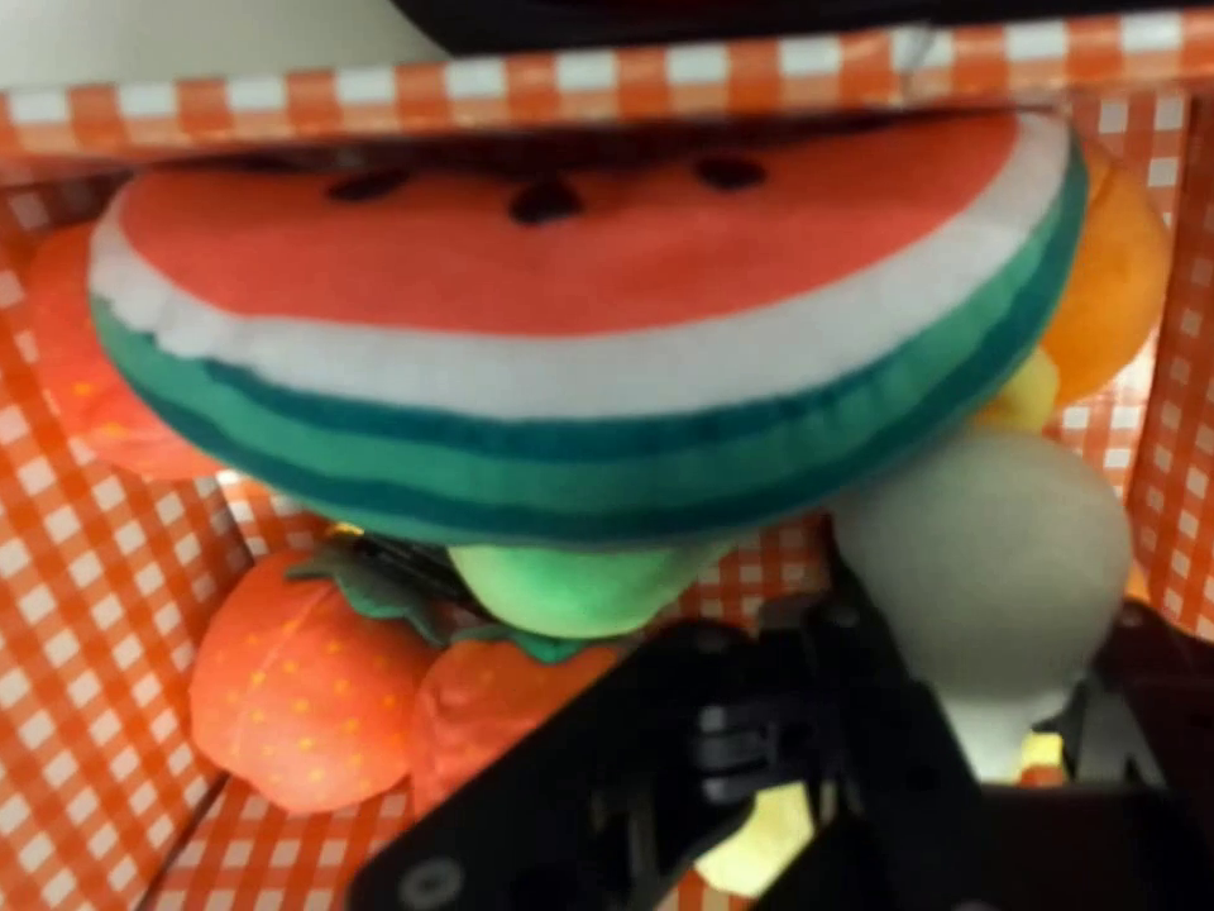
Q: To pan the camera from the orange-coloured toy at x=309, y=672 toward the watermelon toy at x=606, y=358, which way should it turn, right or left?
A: Right.
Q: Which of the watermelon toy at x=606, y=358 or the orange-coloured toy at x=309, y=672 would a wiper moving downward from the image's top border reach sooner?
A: The watermelon toy.
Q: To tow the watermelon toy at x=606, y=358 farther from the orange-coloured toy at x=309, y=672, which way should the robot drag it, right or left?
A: Right.
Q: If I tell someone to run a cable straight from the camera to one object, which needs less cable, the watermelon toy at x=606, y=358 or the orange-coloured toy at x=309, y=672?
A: The watermelon toy.
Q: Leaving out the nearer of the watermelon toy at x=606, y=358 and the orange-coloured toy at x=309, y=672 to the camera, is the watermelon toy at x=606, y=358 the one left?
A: No.
